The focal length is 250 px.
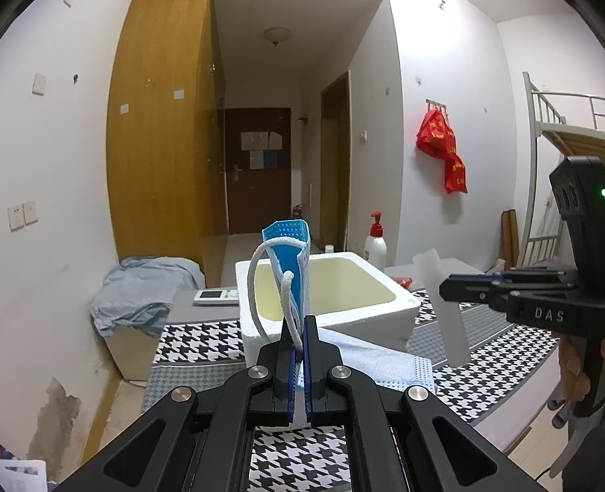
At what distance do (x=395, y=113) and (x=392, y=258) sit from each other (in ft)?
3.339

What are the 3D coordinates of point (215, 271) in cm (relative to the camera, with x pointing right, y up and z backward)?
(-72.3, -21.1, -197.3)

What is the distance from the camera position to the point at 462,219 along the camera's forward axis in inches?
66.51

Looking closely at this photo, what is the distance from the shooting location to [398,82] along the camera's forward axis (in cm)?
129.5

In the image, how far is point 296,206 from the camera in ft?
13.151

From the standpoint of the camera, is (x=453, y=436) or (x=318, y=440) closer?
(x=453, y=436)

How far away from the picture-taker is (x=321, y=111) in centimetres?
271.6

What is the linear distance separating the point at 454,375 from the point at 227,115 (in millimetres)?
4050

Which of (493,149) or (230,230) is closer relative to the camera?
(493,149)

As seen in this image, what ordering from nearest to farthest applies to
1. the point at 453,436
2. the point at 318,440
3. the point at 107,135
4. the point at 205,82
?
1. the point at 453,436
2. the point at 318,440
3. the point at 107,135
4. the point at 205,82

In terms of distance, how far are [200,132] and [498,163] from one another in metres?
2.464

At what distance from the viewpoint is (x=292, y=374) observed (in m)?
0.079

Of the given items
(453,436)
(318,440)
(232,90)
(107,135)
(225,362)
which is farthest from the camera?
(232,90)

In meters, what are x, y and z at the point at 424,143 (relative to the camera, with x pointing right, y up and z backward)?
(0.775, 0.660, -1.350)

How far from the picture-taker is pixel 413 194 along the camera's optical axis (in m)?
1.515

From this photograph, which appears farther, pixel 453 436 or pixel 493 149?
pixel 493 149

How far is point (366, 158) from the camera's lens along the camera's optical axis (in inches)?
74.21

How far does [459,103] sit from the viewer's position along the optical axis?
4.582 feet

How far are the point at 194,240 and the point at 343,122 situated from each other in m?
1.855

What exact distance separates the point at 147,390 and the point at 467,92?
2.411m

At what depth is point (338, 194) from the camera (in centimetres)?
296.7

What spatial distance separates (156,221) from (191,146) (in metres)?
0.484

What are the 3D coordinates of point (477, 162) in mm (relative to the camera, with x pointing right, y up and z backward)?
(1434, 700, -1582)
